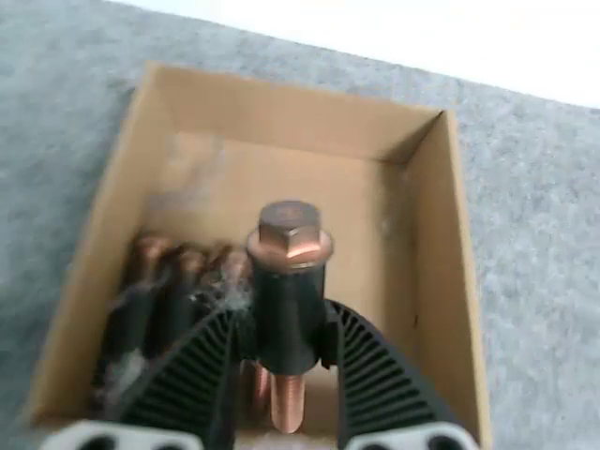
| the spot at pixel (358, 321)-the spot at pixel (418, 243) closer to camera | the spot at pixel (358, 321) |
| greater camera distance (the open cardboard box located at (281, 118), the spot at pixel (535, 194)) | the spot at pixel (535, 194) |
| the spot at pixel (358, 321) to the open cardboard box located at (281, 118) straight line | 15.7 centimeters |
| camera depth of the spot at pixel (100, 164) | 24.1 centimeters |
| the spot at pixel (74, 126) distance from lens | 25.1 centimeters |
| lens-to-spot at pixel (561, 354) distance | 22.8 centimeters |
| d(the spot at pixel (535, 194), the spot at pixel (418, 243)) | 9.7 centimeters |
